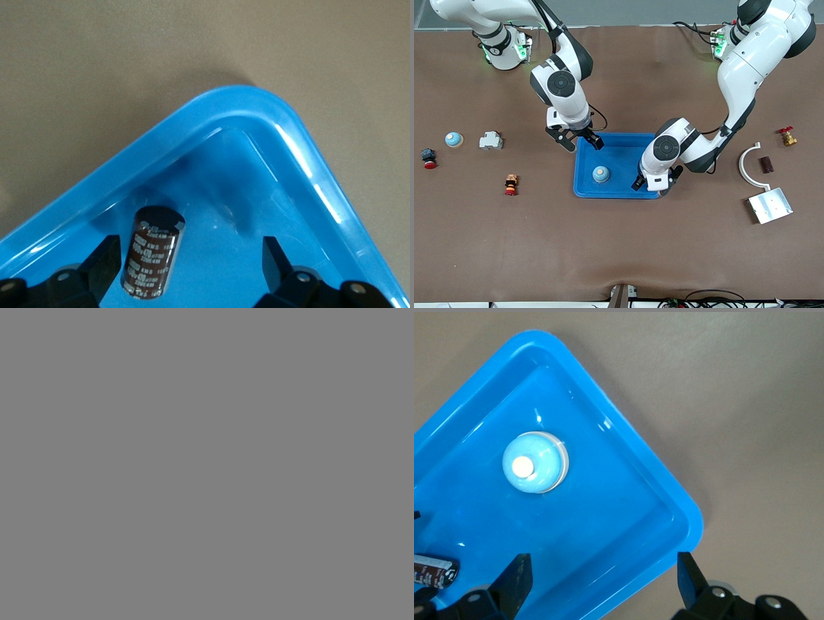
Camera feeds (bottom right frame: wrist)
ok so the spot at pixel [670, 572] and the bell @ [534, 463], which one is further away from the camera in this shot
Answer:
That's the spot at pixel [670, 572].
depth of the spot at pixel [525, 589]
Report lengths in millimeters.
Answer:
I'd estimate 138 mm.
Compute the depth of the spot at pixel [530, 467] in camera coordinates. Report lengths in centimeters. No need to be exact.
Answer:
I'd say 23 cm.
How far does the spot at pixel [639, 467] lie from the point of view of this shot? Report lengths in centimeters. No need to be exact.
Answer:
It's roughly 25 cm from the lens.
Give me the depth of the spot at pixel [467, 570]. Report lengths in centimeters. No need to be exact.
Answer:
About 29 cm from the camera.
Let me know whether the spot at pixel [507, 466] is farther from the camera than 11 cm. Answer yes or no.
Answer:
Yes.
